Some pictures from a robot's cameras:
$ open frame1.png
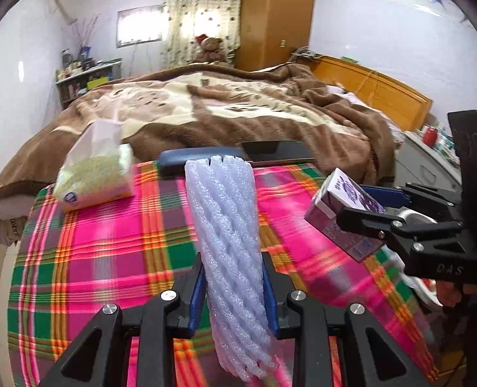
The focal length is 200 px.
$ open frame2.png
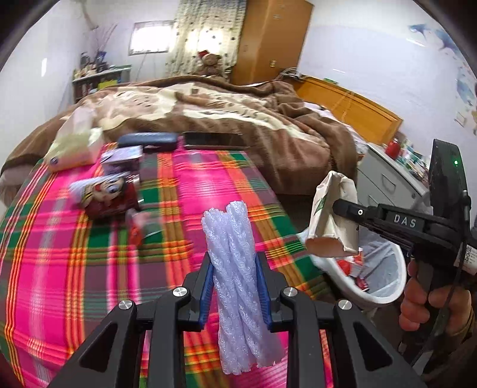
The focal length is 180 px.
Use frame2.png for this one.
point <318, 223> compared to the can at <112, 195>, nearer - Point <318, 223>.
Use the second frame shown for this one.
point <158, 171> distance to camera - 31.0 cm.
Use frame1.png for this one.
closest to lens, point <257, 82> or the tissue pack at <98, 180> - The tissue pack at <98, 180>.
